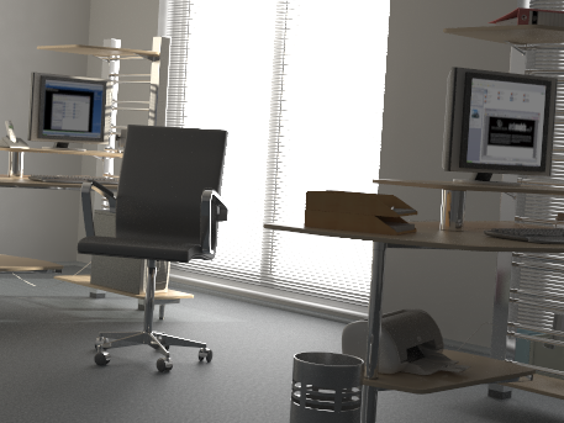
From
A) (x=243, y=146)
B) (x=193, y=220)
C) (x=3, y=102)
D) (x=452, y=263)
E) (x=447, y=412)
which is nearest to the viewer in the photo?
(x=447, y=412)

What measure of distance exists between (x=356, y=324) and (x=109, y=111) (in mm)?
3043

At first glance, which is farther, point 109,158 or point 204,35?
point 204,35

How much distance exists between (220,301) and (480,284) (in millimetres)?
1775

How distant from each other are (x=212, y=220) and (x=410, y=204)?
144 centimetres

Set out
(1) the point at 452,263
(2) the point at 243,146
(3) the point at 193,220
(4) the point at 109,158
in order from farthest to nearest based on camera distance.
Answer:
(2) the point at 243,146, (4) the point at 109,158, (1) the point at 452,263, (3) the point at 193,220

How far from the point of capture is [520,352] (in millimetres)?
5146

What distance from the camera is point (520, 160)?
4.18 meters

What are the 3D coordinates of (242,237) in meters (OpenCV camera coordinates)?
(-0.25, 0.16, 6.99)

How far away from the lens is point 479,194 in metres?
5.70

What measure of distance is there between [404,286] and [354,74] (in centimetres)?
126

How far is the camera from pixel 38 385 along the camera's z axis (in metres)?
4.23

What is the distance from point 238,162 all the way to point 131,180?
78.8 inches

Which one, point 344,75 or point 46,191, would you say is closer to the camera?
point 344,75

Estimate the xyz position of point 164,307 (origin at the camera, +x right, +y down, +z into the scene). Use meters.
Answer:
(-0.64, 0.53, 5.97)

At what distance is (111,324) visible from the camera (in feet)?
18.6

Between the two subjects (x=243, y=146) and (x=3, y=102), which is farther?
(x=3, y=102)

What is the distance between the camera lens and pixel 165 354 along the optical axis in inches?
183

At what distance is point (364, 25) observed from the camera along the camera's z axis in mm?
6291

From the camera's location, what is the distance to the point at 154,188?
5.03 m

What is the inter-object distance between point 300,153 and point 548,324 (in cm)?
187

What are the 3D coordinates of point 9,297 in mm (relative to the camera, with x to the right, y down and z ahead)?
(-1600, 509, 6332)

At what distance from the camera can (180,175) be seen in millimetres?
5031
